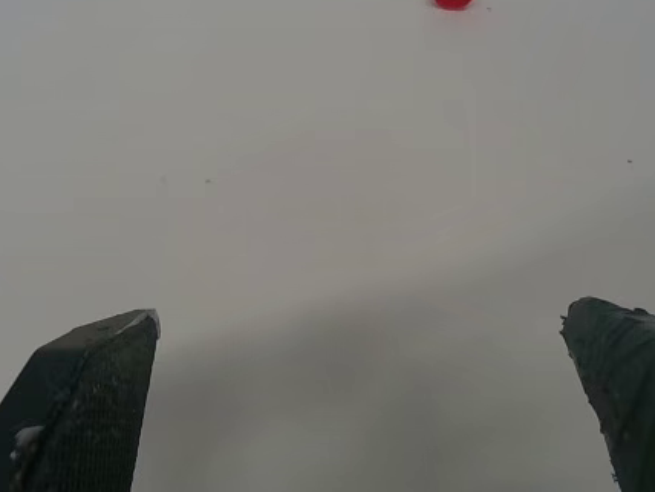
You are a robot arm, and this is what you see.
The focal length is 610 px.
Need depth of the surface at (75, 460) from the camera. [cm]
It's 6.7 centimetres away.
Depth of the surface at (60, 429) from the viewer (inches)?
It's 2.5 inches away.
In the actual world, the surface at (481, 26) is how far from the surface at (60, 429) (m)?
Roughly 0.177 metres in a straight line.
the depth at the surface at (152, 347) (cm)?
Approximately 9.9 centimetres.
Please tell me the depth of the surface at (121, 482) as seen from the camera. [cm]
That's 8.1 centimetres.
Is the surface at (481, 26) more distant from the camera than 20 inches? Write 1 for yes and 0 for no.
0
